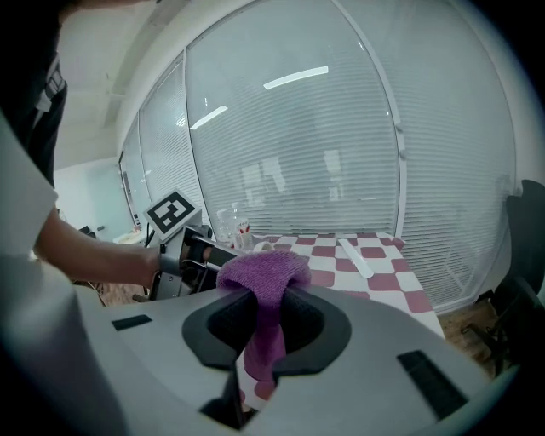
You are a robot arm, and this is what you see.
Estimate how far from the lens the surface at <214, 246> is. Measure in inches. 5.7 inches
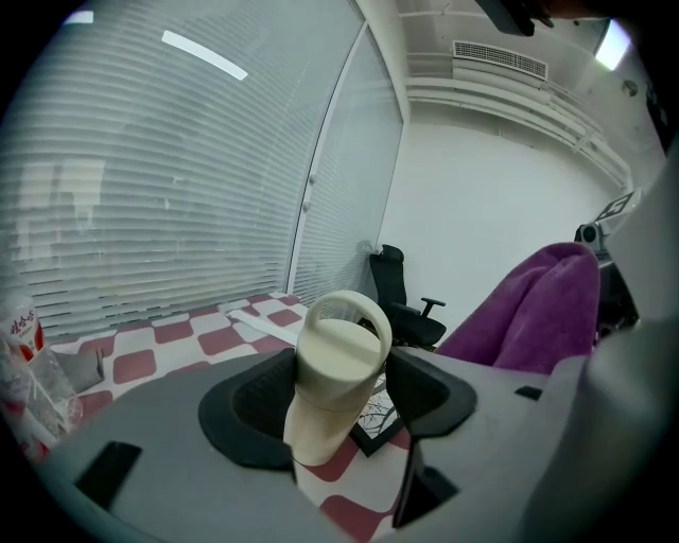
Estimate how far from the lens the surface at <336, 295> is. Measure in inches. 3.9 inches
